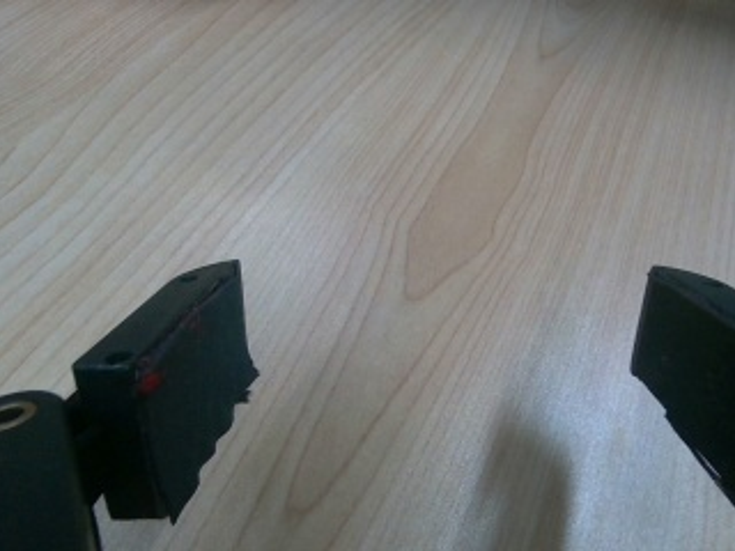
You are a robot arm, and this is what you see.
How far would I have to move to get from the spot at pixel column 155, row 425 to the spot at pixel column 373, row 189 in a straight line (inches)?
Around 4.1 inches, point to point.
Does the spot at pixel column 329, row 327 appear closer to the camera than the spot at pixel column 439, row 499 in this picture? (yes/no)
no
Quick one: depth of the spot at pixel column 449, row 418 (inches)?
It's 4.5 inches away.
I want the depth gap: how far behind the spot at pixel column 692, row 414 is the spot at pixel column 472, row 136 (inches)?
By about 3.6 inches.
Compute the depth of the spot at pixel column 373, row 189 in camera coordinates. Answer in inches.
6.1 inches.
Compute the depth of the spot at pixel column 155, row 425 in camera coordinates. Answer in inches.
Somewhere near 2.6 inches.
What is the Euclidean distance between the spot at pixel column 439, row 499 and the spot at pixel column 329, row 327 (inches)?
About 1.9 inches.
